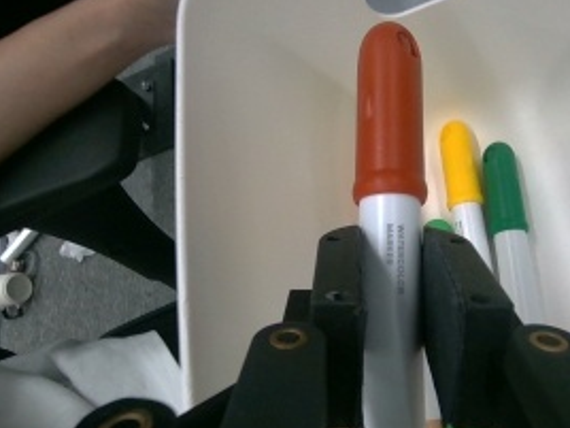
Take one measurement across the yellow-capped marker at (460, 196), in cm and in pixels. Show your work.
Physical size ≈ 1.6 cm
Edges: (448, 198), (482, 193)
Size in the image = sqrt((482 - 448)^2 + (198 - 193)^2) = 34 px
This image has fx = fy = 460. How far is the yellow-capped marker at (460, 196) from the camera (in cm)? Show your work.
Distance = focal length * physical size / size in the image = 460 * 1.6 / 34 = 21.6 cm
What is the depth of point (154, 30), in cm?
28.9
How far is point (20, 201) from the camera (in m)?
0.304
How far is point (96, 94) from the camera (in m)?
0.314
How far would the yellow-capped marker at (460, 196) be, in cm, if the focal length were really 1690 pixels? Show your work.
Distance = focal length * physical size / size in the image = 1690 * 1.6 / 34 = 79.5 cm
